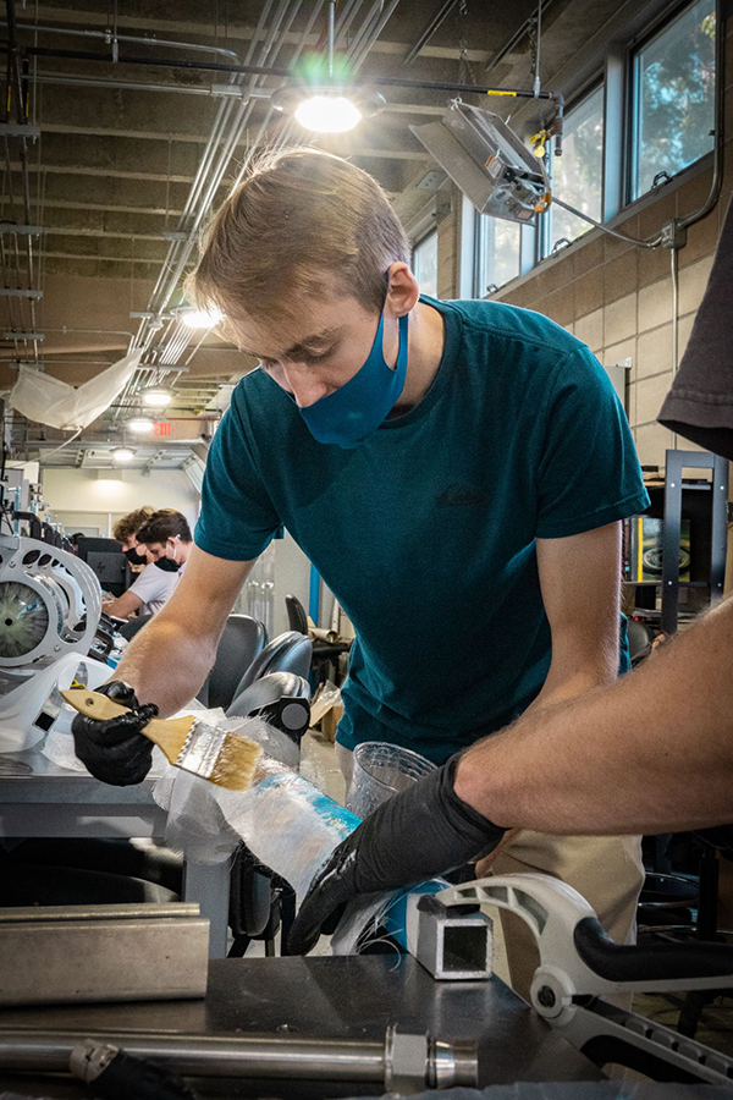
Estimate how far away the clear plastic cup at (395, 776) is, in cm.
118.6
